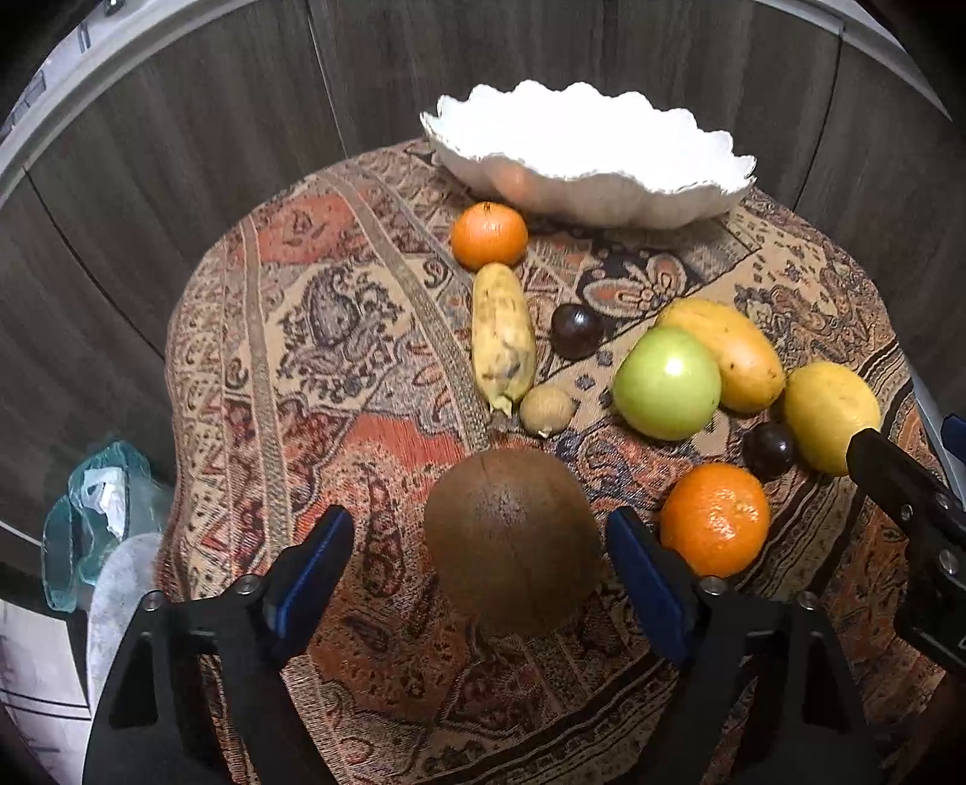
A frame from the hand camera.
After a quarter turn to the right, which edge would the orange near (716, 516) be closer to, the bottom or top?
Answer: bottom
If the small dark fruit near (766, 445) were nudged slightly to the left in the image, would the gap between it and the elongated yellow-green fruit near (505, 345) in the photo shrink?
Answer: yes
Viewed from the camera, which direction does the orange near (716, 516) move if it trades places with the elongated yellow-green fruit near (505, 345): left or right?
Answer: left
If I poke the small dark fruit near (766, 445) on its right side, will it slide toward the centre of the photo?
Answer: yes
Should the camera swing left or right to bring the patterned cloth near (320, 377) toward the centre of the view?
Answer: left
